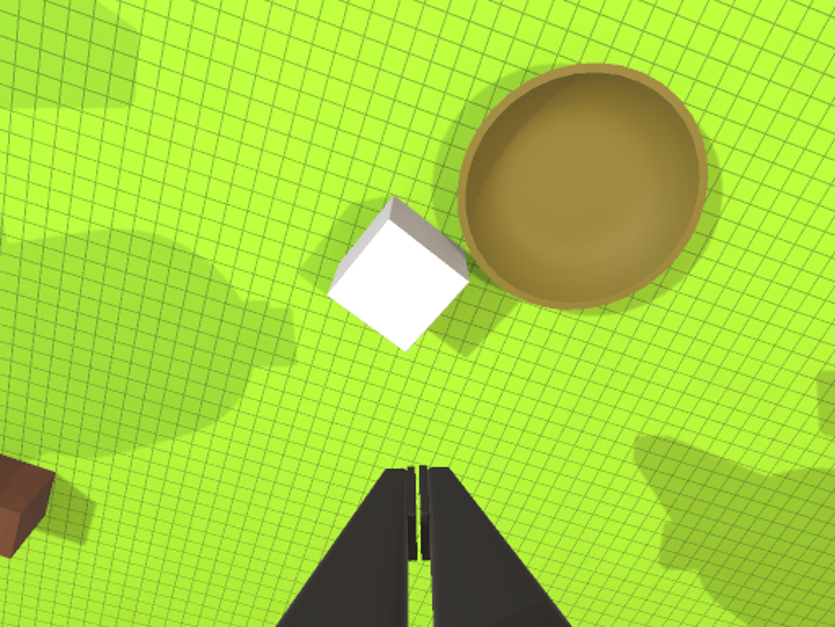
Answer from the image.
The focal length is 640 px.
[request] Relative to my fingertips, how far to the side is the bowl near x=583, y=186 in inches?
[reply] 2.5 in to the right.
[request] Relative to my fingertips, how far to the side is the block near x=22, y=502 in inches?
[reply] 6.8 in to the left.
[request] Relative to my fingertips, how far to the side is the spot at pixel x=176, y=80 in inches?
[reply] 3.3 in to the left.
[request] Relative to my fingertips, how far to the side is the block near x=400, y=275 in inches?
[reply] 0.2 in to the left.
